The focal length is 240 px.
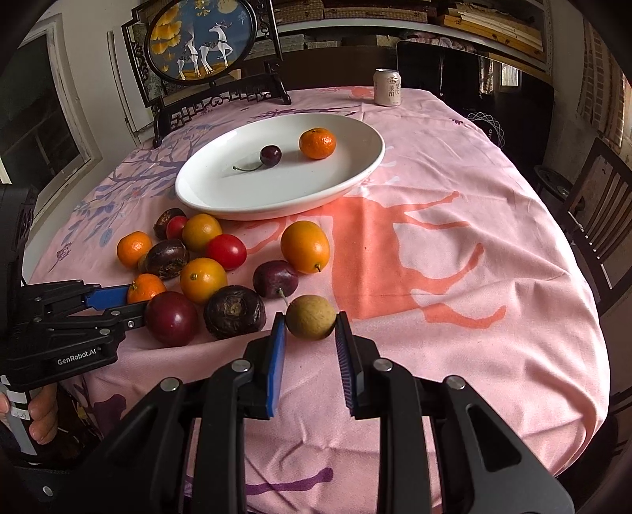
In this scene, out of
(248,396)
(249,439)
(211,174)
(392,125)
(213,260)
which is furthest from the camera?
(392,125)

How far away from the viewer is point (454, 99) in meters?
2.00

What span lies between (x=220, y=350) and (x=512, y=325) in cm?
19.6

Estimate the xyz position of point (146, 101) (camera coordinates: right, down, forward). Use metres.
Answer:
(-0.463, -0.437, 0.451)

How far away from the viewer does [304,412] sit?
0.367 ft

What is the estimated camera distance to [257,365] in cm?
7.8

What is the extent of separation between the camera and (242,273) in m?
0.19

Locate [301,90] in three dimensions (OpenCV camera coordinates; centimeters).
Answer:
(-3.7, -54.0, 64.8)

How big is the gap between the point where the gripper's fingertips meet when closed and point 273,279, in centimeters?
4.8

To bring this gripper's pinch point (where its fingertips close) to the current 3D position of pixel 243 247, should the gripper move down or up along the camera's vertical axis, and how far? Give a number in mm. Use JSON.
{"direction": "up", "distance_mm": 45}

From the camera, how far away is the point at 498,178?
22.6cm

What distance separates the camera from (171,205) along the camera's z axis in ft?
0.91

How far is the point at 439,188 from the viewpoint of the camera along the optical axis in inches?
9.06

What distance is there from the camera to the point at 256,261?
19.8 cm

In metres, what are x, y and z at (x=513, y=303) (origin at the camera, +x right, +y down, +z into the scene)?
(0.141, 0.032, 0.125)

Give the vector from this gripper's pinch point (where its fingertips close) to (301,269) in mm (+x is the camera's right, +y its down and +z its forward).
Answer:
(-9, -28, 41)

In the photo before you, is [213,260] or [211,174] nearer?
[213,260]

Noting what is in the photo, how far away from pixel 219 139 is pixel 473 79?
2.74m

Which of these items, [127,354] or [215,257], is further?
[215,257]

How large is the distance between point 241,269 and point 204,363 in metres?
0.09

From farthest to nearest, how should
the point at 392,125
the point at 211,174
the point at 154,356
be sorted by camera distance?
1. the point at 392,125
2. the point at 211,174
3. the point at 154,356

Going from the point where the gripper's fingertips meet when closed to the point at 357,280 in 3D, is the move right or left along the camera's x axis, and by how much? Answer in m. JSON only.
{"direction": "right", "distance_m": 0.031}

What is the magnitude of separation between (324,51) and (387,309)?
51.82 inches

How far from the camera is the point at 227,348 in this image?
13.7 cm

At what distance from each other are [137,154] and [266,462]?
28.53 inches

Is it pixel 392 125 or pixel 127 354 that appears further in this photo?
pixel 392 125

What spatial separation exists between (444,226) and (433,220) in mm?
13
